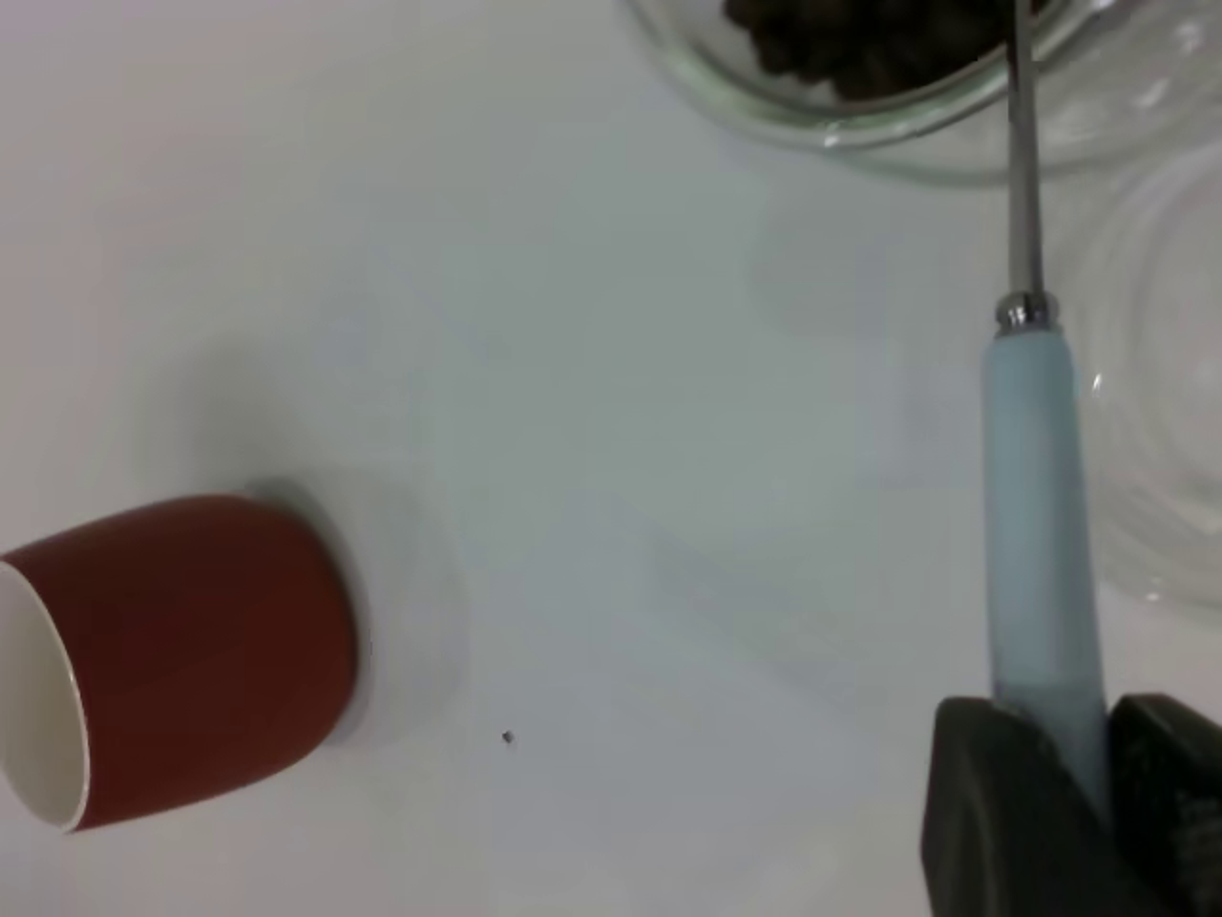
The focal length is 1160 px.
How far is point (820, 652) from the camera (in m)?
0.255
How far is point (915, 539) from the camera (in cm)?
23.6
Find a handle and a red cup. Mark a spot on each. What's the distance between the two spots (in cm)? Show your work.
Handle: pixel (1054, 650), depth ≈ 11.6 cm
Red cup: pixel (180, 639), depth ≈ 31.9 cm
Offset in the image plane ≈ 16.2 cm
Depth offset = 31.9 - 11.6 = 20.3 cm
Total distance = √(offset in the image plane² + depth offset²) = √(16.2² + 20.3²) = 26.0 cm
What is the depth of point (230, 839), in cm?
44.1
